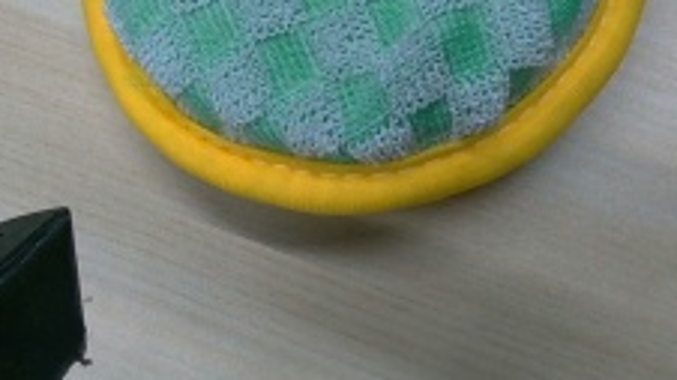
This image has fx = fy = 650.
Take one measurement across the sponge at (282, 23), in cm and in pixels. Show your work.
Physical size: about 11.1 cm
Endpoints: (88, 23), (636, 23)
Size in pixels = 636 - 88 = 548 px
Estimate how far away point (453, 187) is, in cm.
12.2
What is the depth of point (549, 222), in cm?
13.8
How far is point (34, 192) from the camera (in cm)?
14.9
